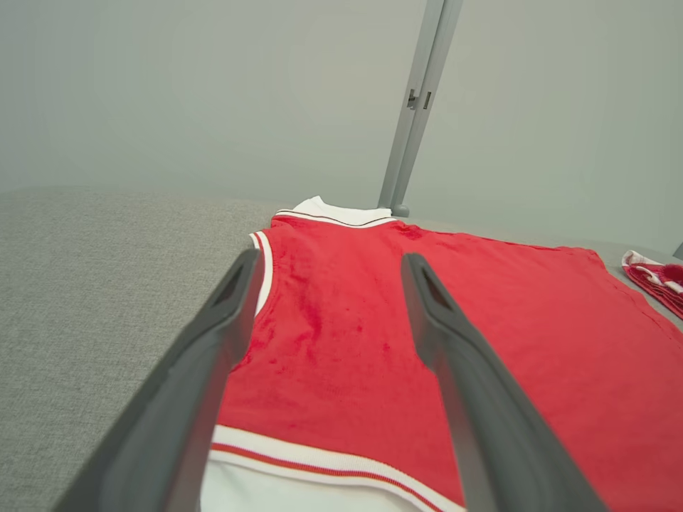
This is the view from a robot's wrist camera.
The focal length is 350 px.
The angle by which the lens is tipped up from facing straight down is 55°.
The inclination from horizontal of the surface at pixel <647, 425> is 4°.
